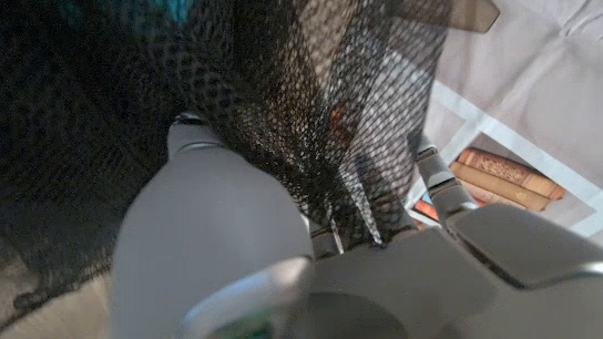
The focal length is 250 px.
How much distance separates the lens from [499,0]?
247 mm

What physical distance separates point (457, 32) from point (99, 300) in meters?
0.51

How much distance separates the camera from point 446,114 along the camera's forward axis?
0.31m

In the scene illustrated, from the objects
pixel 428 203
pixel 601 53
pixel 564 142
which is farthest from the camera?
pixel 428 203

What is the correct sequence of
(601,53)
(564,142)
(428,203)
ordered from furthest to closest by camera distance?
(428,203), (564,142), (601,53)

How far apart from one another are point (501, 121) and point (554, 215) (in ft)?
0.40

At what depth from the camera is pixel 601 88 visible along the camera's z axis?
0.733 ft

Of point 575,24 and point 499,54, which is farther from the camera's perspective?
point 499,54

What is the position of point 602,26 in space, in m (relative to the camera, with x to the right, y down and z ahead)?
(0.261, -0.114, 0.211)

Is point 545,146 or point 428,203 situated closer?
point 545,146

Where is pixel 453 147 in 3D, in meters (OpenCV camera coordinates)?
(0.202, -0.026, 0.321)

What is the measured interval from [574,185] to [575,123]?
0.07m

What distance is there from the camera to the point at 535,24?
23.6cm

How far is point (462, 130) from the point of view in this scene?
30.7 centimetres

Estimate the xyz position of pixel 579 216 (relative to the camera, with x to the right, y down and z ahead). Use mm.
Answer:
(313, 49, 266)

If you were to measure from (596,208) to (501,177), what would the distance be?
87 millimetres

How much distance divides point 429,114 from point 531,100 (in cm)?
10.0

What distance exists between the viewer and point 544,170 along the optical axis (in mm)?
271

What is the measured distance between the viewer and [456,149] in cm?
32.0

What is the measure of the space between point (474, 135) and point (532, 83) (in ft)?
0.23

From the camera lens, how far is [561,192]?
0.27 m

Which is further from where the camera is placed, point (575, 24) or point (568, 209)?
point (568, 209)

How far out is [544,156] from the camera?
0.874 ft
